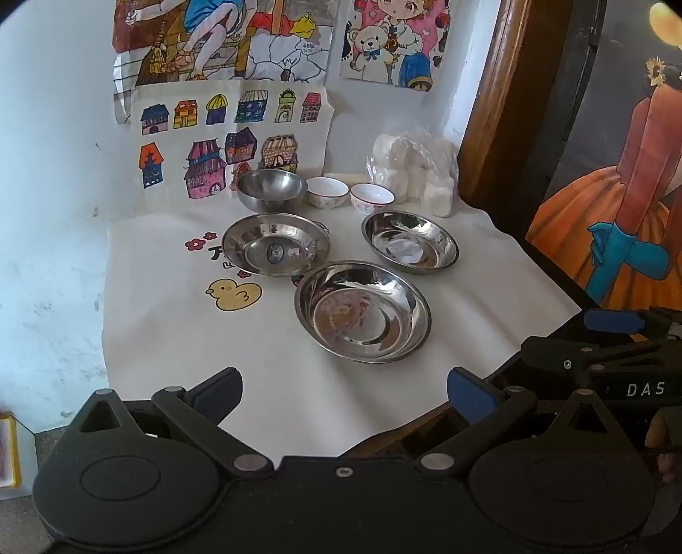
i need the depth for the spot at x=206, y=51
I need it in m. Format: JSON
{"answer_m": 0.356}
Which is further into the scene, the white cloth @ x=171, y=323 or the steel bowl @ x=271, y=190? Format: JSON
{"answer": "steel bowl"}
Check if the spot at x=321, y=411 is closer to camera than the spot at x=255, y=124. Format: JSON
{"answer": true}
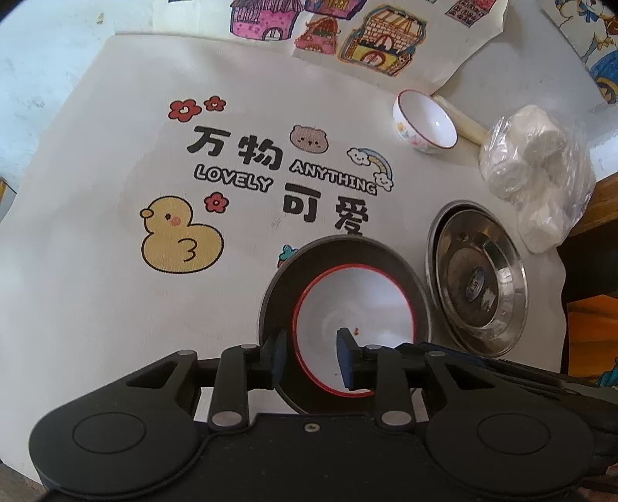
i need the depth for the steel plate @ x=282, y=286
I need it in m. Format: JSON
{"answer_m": 0.159}
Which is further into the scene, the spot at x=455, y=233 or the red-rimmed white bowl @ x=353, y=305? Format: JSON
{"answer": "spot at x=455, y=233"}
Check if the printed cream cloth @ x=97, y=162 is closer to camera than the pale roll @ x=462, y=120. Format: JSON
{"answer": true}
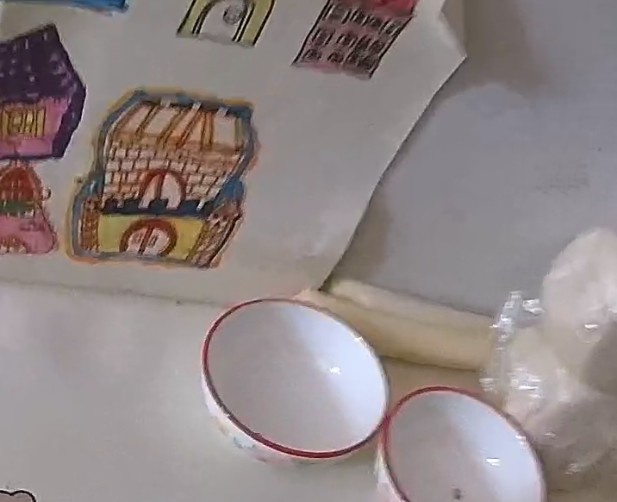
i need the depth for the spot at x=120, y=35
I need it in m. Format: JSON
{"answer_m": 0.248}
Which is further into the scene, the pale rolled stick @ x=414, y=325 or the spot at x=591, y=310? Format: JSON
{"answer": "pale rolled stick @ x=414, y=325"}
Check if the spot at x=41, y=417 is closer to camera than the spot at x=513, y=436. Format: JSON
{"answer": true}
